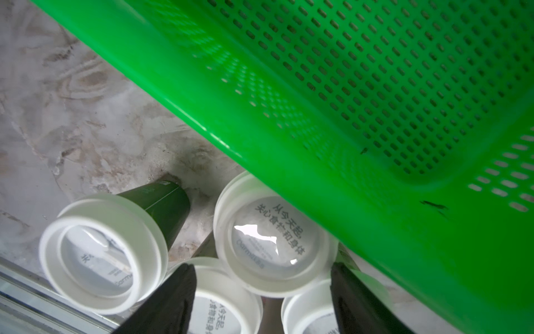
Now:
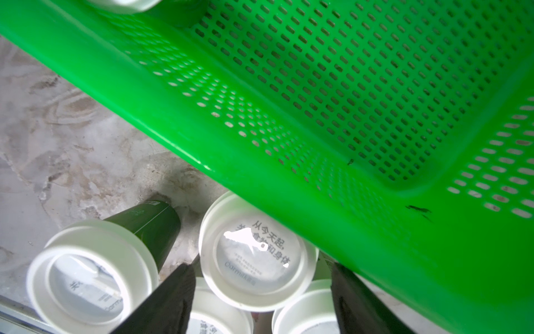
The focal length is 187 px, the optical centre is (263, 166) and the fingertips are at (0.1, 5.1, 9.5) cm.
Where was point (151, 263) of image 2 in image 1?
[162, 241]
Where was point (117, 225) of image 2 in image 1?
[128, 200]
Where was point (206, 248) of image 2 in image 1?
[221, 227]
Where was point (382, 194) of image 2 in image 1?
[395, 187]
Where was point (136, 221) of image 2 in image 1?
[147, 198]
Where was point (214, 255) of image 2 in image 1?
[227, 235]
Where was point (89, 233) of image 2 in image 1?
[101, 206]
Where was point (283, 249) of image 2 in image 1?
[300, 238]
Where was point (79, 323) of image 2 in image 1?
[90, 295]
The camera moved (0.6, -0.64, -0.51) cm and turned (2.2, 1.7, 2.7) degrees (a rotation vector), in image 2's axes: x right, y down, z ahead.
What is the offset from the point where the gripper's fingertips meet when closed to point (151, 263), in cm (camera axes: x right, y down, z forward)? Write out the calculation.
In image 1: (162, 241)
Lens distortion: small
Corrected for the turn = (162, 241) rotated by (-2.2, -1.7, -2.7) degrees = (157, 256)
Shift in y = 256 - 263 = -7 px, too small to triangulate
Depth ≈ 11.9 cm
Right of the camera ≈ -7.1 cm
Down from the camera ≈ 5.8 cm
From the fingertips = (right, down, depth) - fingertips = (-7.1, 5.8, 11.9) - (0.1, 5.1, 9.5) = (-7.2, 0.7, 2.4) cm
Would the fingertips close on that exact spot? no
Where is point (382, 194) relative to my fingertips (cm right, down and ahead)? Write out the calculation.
In image 1: (395, 187)
Lens distortion: small
Corrected for the turn = (395, 187) rotated by (-2.2, -1.7, -2.7) degrees = (388, 188)
Shift in x = 388 - 382 = 6 px, too small to triangulate
Depth ≈ 15.6 cm
Right of the camera = (x - centre x) * depth / focal length = (382 - 263) * 15.6 / 187 = 9.9 cm
Down from the camera = (y - centre y) * depth / focal length = (194 - 166) * 15.6 / 187 = 2.3 cm
From the fingertips = (right, down, depth) - fingertips = (9.9, 2.3, 15.6) - (0.1, 5.1, 9.5) = (9.8, -2.8, 6.1) cm
Would the fingertips close on that exact spot? no
